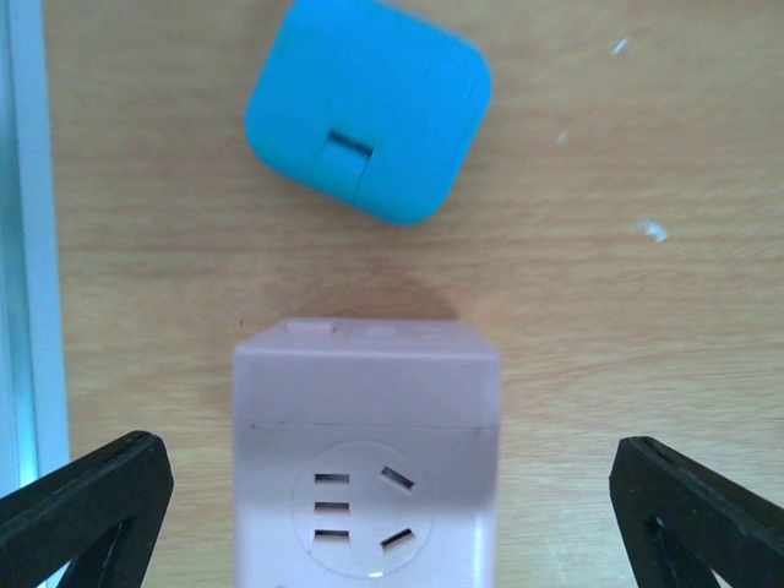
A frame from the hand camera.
Q: Would the white round plastic socket be too far for the gripper if its fingertips can move just 1 inch? Write 1 for yes and 0 for no.
A: 0
Q: To move the white round plastic socket near (360, 499) onto the spot where the small pink adapter near (369, 419) is, which way and how far in camera left/right, up/down and forward/back? (Unit: inches)
A: right 0.1 inches, up 0.7 inches, back 0.1 inches
